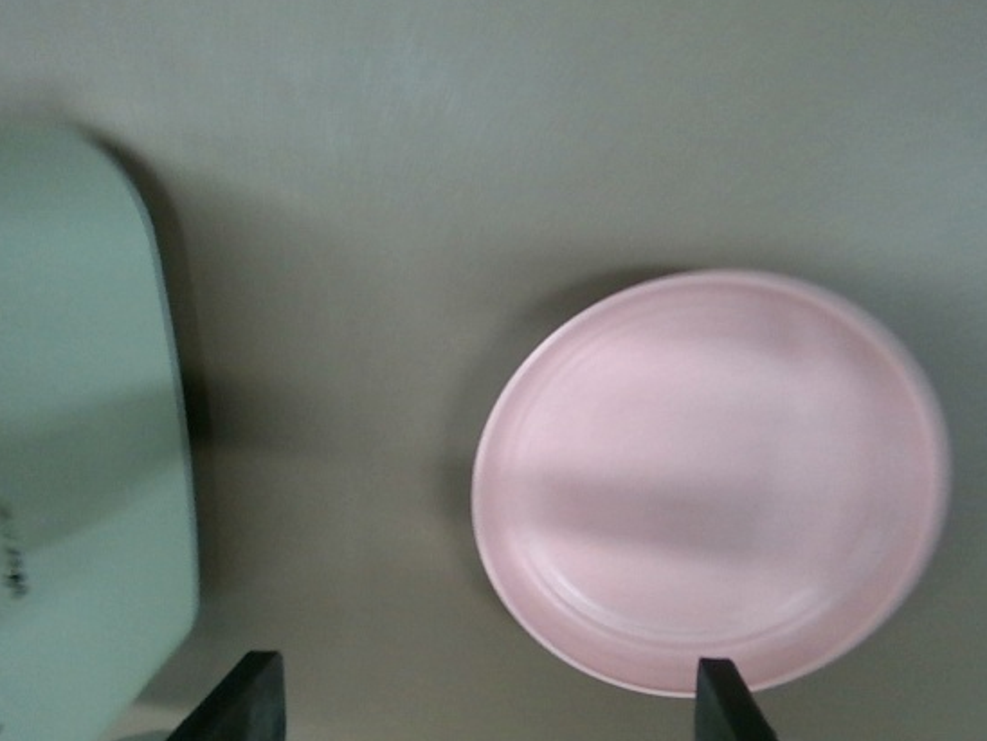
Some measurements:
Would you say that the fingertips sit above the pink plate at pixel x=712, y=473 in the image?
no
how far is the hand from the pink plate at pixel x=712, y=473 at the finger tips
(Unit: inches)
7.1
